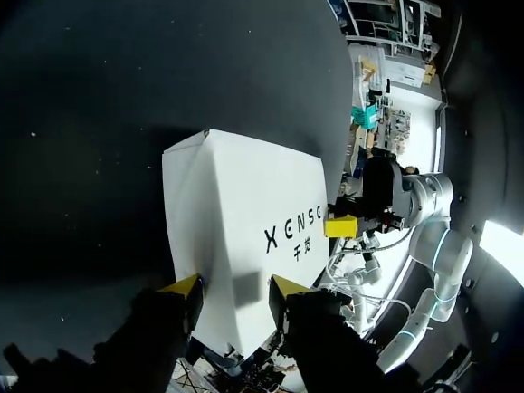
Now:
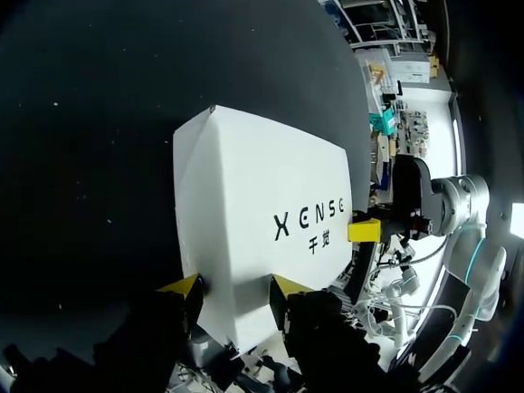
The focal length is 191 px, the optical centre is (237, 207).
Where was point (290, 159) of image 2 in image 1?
[272, 184]
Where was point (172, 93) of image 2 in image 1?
[162, 111]
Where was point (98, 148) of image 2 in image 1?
[87, 178]
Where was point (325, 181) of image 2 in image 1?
[300, 196]
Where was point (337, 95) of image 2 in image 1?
[324, 97]
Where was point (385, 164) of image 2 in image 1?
[360, 153]
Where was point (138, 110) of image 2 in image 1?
[127, 133]
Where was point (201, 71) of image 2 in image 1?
[194, 82]
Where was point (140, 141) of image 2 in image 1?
[130, 167]
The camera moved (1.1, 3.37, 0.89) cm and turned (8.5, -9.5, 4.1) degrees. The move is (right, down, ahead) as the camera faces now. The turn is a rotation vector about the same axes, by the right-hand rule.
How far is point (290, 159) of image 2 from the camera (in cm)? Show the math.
Match in image 1: (272, 184)
Lens distortion: small
Without the rotation = (272, 184) rotated by (-8.5, 9.5, -4.1) degrees = (305, 208)
Parallax in y = 208 − 159 = 49 px
Pixels from centre = 208 − 207 = 1 px
Depth = (focal length × move down − pixels from centre × move ahead) ÷ parallax = (191 × 3.37 − 1 × 0.89) ÷ 49 = (643.67 − 0.89) ÷ 49 = 642.78 ÷ 49 = 13.1 cm
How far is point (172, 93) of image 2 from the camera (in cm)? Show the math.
Match in image 1: (162, 111)
Lens distortion: too large to triangulate
Depth by eye ≈ 10.1 cm
